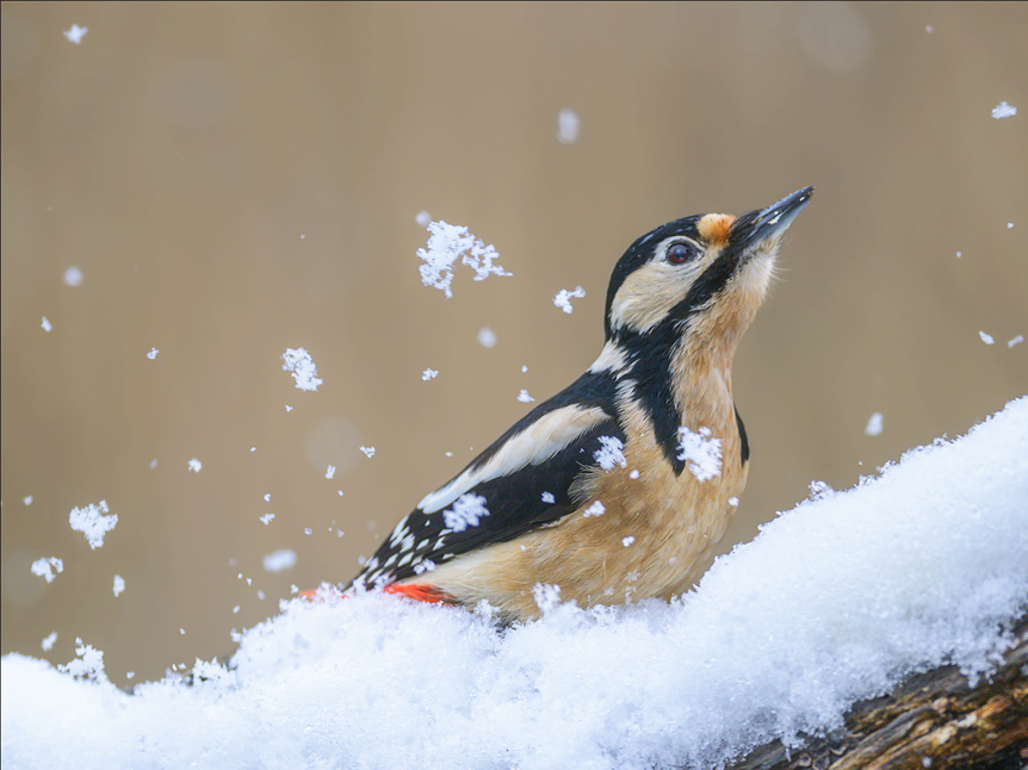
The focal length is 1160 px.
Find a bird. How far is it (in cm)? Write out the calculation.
Position in the image: (611, 444)
Opposite edges: (478, 604), (811, 186)
Apparent size = √((811 - 478)² + (604 - 186)²) = 534 px
Physical size ≈ 13.8 cm
Distance from the camera = focal length · physical size / apparent size = 1160 · 13.8 / 534 = 30.0 cm
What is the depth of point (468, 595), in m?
0.296
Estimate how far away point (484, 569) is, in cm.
29.7
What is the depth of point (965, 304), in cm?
43.3
